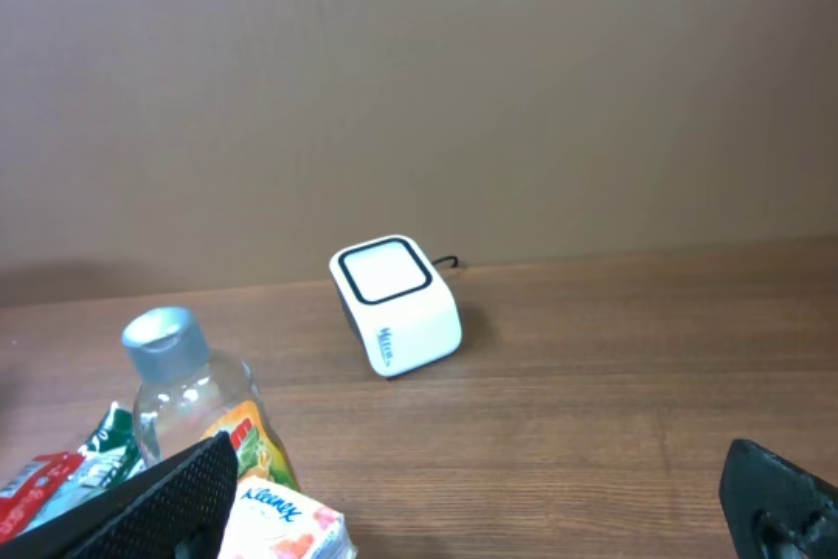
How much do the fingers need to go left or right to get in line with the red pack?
left 27.8cm
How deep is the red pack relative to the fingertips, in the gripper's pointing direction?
about 14.0cm
